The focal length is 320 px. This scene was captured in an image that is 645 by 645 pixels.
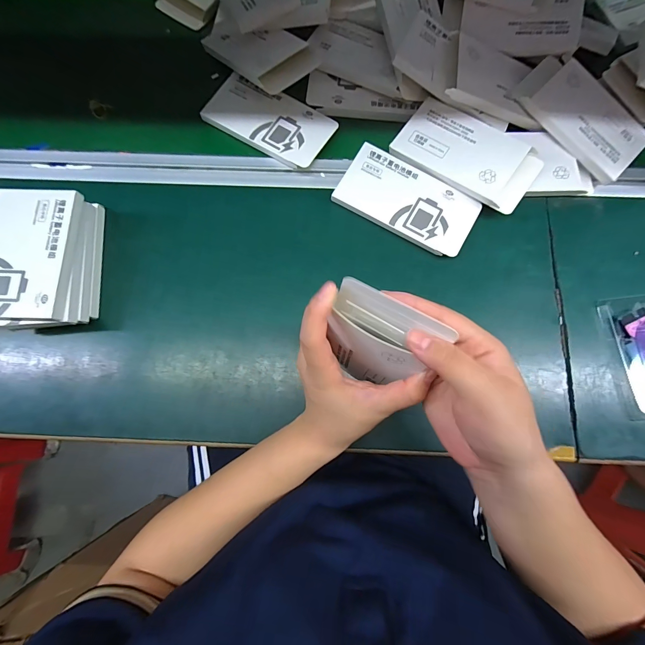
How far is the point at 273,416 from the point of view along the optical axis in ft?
1.086

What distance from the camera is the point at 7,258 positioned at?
0.312 meters

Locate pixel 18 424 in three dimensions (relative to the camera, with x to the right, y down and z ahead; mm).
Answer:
(-322, 109, 334)

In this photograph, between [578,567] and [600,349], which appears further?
[600,349]

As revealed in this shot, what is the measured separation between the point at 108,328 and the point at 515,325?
45.4cm

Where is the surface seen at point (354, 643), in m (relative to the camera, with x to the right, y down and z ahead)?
(0.018, 0.184, 0.181)

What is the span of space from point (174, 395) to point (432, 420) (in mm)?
262

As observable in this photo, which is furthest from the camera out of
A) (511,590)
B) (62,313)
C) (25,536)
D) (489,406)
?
(25,536)

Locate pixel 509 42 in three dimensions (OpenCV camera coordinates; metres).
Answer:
(0.227, -0.341, 0.384)

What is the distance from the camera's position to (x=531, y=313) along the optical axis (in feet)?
1.153

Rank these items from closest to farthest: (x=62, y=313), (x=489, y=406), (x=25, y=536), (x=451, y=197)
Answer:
(x=489, y=406), (x=62, y=313), (x=451, y=197), (x=25, y=536)

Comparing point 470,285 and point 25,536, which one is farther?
point 25,536

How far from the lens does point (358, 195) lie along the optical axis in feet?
1.200

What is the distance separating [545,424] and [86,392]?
1.589ft

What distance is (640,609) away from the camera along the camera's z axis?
234mm

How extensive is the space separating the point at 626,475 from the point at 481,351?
3.189 ft

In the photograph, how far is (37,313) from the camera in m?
0.302

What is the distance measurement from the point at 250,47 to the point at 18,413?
0.503m

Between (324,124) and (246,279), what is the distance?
216 millimetres

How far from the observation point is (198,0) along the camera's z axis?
16.66 inches

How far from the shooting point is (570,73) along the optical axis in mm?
369

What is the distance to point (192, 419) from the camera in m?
0.332

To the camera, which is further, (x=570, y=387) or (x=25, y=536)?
(x=25, y=536)
